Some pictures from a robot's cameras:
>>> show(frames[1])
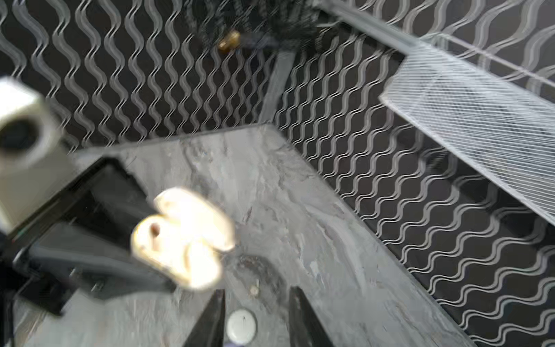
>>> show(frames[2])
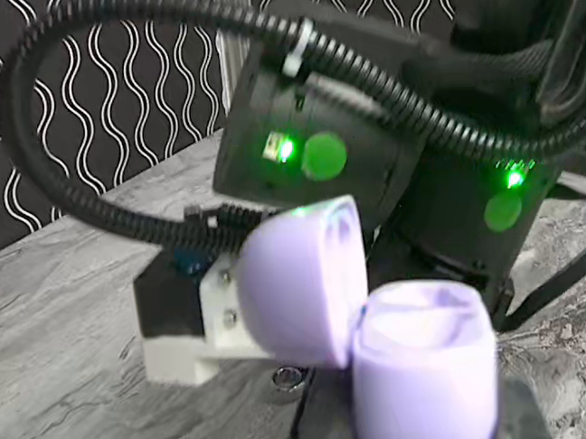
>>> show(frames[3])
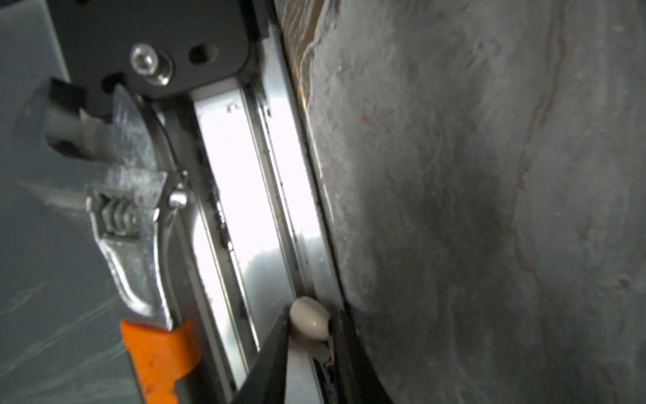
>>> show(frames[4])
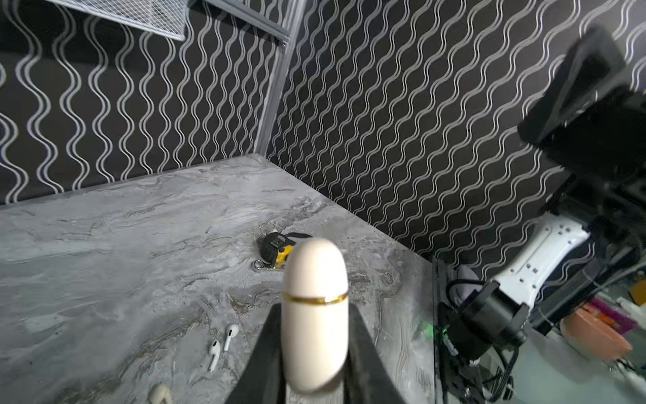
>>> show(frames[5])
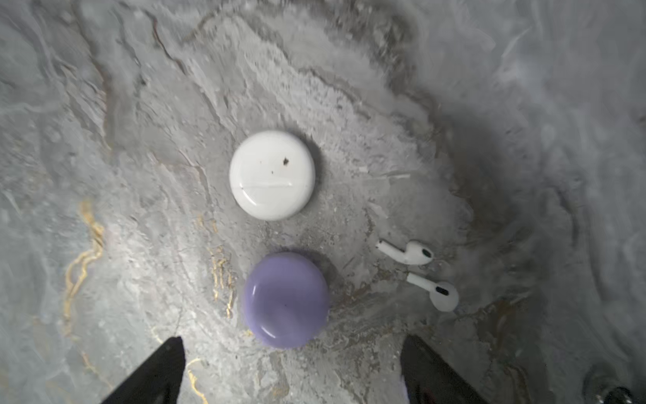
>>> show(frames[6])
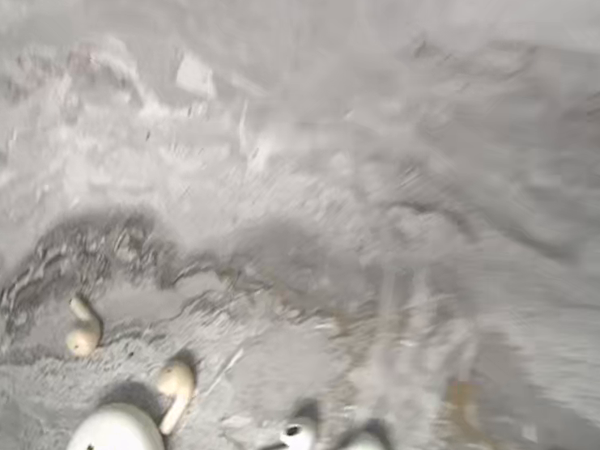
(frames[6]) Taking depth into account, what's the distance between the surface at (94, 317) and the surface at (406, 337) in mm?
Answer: ~166 mm.
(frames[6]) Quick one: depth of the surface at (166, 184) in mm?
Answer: ~306 mm.
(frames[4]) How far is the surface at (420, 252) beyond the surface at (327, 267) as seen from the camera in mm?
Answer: ~690 mm.
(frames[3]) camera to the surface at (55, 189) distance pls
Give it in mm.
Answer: ~76 mm.
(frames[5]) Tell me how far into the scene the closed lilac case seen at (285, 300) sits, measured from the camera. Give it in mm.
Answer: ~139 mm.
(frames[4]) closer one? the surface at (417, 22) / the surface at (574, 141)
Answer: The surface at (574, 141).
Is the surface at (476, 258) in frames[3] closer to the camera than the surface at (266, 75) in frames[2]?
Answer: Yes.
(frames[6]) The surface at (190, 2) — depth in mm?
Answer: ~337 mm.
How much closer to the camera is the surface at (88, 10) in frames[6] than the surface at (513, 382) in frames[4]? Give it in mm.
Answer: 75 mm.
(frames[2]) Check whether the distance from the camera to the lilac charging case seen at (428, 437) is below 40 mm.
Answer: No.
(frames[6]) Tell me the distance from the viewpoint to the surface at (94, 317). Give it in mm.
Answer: ~296 mm.
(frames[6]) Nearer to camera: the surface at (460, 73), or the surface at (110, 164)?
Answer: The surface at (460, 73).
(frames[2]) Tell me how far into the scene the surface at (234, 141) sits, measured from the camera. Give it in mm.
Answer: ~203 mm.
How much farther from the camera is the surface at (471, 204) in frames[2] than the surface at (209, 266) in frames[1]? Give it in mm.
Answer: 94 mm.
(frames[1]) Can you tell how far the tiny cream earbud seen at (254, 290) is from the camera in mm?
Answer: ~441 mm.
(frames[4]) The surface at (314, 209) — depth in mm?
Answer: ~699 mm.
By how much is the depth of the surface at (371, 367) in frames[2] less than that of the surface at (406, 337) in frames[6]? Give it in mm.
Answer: 171 mm.
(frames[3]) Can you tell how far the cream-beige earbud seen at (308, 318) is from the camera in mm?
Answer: ~91 mm.
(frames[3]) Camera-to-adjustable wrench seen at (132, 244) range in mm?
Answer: ~80 mm.
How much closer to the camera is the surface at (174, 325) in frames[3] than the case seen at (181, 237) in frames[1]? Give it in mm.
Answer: 46 mm.
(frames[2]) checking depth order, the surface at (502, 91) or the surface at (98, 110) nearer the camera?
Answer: The surface at (502, 91).
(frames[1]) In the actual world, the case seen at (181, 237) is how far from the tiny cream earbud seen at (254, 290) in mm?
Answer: ~358 mm.
